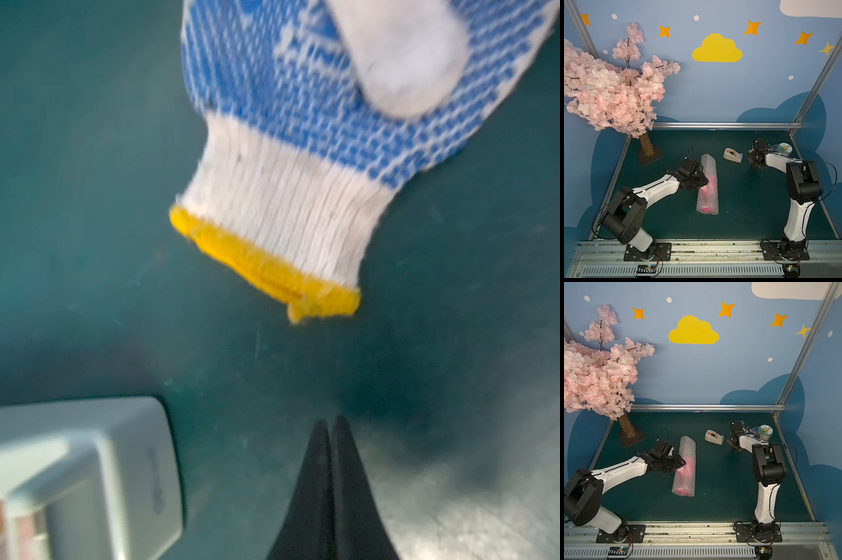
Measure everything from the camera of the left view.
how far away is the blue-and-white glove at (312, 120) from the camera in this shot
From the viewpoint of this photo, the blue-and-white glove at (312, 120) is 3.8 inches away.
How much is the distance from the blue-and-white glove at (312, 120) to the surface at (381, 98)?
The direct distance between the blue-and-white glove at (312, 120) and the surface at (381, 98) works out to 0.8 inches.
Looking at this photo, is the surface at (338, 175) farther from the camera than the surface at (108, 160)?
no
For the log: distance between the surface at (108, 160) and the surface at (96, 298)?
Between the surface at (108, 160) and the surface at (96, 298), the distance is 2.2 inches.
